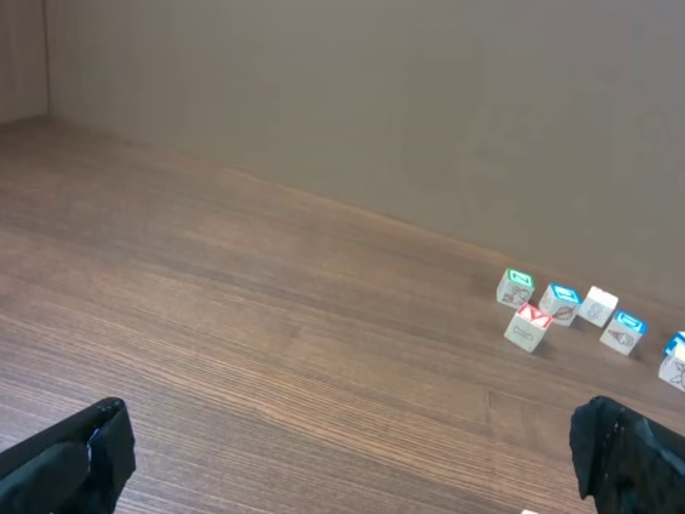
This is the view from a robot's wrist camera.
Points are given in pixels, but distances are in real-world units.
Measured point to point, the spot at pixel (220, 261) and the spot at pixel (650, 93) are 0.497 meters apart.
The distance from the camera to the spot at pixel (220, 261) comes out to 0.442 meters.
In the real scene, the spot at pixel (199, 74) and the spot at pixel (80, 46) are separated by 0.169 meters, point to point.
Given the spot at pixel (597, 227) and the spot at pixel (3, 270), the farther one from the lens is the spot at pixel (597, 227).
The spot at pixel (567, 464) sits 0.321 meters from the camera.
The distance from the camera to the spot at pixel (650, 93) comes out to 0.497 meters.
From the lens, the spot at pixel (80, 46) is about 0.625 meters away.
